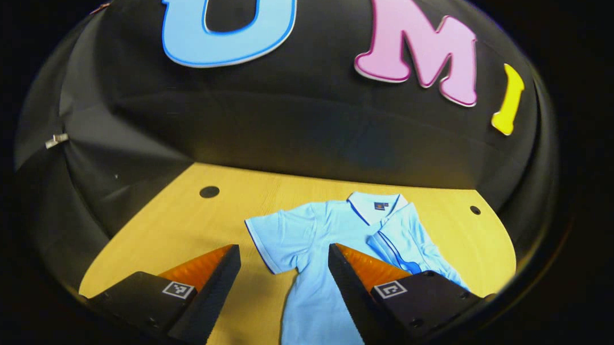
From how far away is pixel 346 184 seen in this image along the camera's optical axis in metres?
0.530

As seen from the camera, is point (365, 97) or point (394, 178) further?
point (394, 178)

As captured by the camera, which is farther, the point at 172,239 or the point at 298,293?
the point at 172,239

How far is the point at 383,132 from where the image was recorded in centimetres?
38.9

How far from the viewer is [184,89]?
30.2 cm

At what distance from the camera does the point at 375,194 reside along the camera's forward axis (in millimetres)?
494

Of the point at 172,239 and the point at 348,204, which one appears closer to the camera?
the point at 172,239

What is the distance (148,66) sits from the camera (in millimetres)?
237

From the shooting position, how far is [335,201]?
0.466 meters

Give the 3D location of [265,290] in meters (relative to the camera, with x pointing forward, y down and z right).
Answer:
(0.227, 0.213, -0.057)

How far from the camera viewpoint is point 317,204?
1.487ft

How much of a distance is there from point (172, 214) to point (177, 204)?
39 millimetres

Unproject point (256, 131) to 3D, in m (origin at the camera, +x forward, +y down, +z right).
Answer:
(0.408, -0.109, -0.118)

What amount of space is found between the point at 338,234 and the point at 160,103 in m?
0.560

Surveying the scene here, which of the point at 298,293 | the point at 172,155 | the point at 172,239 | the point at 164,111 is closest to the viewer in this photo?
the point at 298,293

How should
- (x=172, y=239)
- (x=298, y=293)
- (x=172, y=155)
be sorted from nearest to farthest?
(x=298, y=293) → (x=172, y=239) → (x=172, y=155)

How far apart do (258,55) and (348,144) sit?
0.976 feet

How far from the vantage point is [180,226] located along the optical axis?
12.05 inches

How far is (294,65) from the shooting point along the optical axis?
0.935ft

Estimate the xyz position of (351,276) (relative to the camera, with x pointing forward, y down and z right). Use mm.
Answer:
(96, 74, 30)

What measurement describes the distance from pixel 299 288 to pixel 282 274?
0.139ft

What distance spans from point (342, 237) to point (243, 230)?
0.207 m

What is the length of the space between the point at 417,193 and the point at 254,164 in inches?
20.03
